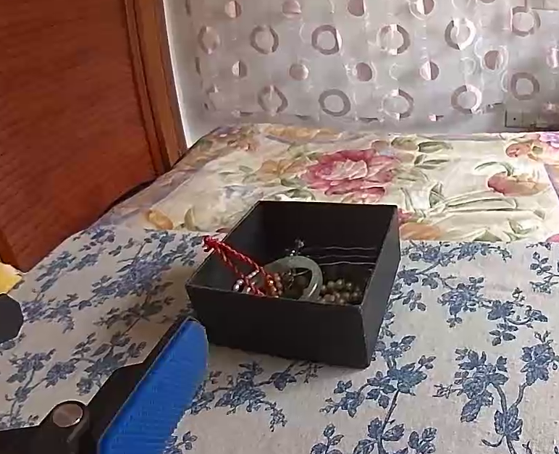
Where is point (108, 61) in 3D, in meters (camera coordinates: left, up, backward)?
(0.542, 0.478, -1.227)

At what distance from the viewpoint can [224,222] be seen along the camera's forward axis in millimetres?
1105

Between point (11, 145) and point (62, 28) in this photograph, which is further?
point (62, 28)

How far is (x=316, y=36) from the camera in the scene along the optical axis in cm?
202.3

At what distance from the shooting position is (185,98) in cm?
243.8

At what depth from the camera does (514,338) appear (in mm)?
271

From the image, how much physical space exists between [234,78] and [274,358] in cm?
216.6

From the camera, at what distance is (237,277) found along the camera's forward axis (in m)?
0.370

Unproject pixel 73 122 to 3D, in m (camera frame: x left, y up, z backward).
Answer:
(0.590, 0.273, -1.131)

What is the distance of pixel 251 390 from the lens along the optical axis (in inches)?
11.36

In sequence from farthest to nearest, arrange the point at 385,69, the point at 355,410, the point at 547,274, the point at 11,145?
the point at 385,69, the point at 11,145, the point at 547,274, the point at 355,410

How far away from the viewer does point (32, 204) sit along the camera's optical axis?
39.68 inches

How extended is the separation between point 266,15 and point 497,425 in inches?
85.74

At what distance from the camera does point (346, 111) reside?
2.167m

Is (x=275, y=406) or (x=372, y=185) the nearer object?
(x=275, y=406)

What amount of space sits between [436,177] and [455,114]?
103.1cm

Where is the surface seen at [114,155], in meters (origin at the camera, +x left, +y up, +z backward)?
(0.516, 0.207, -1.302)

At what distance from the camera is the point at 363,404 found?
260 millimetres

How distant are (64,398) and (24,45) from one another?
96.3cm

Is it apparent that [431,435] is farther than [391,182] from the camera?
No

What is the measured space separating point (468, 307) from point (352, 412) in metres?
0.125

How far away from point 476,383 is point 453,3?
6.410ft

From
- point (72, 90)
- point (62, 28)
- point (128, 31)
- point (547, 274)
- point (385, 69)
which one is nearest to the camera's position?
point (547, 274)
